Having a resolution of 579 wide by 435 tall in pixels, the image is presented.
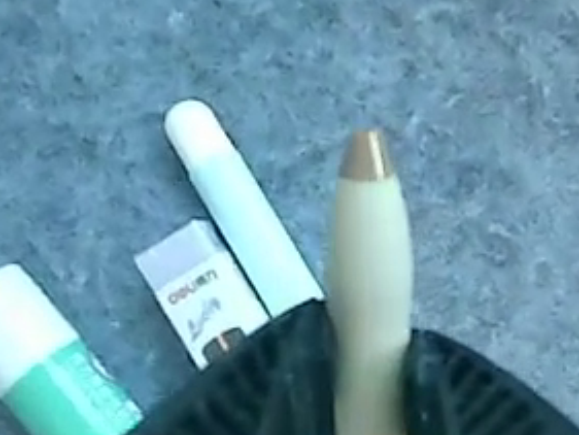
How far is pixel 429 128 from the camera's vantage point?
204 millimetres

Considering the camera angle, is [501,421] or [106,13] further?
[106,13]

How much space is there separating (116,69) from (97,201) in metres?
0.030

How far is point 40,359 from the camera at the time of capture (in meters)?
0.198

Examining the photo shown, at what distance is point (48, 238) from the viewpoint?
216 mm

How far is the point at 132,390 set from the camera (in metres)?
0.213

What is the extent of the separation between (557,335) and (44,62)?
129 mm

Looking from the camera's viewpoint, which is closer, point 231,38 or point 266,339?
point 266,339

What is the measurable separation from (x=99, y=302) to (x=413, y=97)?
0.082 m

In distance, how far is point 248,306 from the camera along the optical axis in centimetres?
19.5

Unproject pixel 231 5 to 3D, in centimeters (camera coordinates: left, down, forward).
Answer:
(1.3, -4.8, 21.1)

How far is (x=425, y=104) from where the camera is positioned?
204mm

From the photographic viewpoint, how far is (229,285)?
0.641 feet

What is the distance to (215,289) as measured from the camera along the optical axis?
19.6cm

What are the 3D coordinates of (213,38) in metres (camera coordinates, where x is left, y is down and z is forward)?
(0.017, -0.040, 0.211)

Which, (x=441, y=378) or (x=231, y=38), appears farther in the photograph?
(x=231, y=38)

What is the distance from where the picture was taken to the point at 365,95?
0.206 metres

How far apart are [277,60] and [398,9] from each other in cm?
3.0

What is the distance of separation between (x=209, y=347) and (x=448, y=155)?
0.214ft

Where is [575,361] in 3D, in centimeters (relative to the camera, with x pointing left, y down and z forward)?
(-6.2, 3.2, 19.9)
